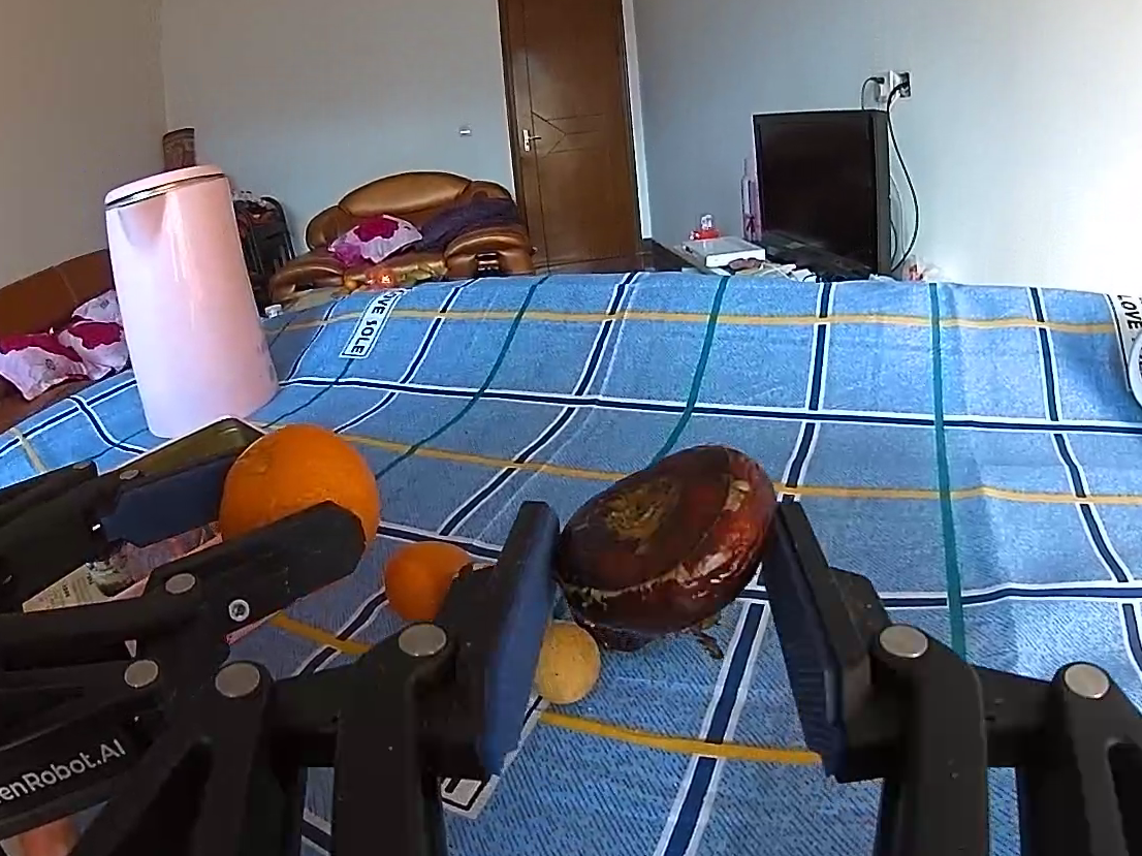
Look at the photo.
Suppose a sound pulse were emitted from the camera. Which would it hit later, the yellowish fruit located at (571, 662) or the tall pale pink kettle?
1) the tall pale pink kettle
2) the yellowish fruit
1) the tall pale pink kettle

Which piece, right or left, would the tall pale pink kettle land in if the picture were sliced top to bottom at a point between the dark reddish-brown wrinkled fruit located at (668, 545) and the tall pale pink kettle?
1) right
2) left
2) left

Keeping the tall pale pink kettle visible while masking the yellowish fruit located at (571, 662), from which side of the image should a card slide in: right or left?
1) left
2) right
2) right

Suppose scene points in front of the lens get negative z values. Which object's z is the minimum of the two, the yellowish fruit located at (571, 662) or the tall pale pink kettle?
1) the yellowish fruit
2) the tall pale pink kettle
2) the tall pale pink kettle

Plotting raw top-origin pixel (x, y) centers on a standard y-up chart, which point sits nearer the chart's bottom, the tall pale pink kettle or the yellowish fruit located at (571, 662)?
1) the yellowish fruit
2) the tall pale pink kettle
2) the tall pale pink kettle

Once the picture is rotated 180 degrees, which would have the larger top-origin y pixel value, the tall pale pink kettle or the yellowish fruit located at (571, 662)?
1) the tall pale pink kettle
2) the yellowish fruit
1) the tall pale pink kettle

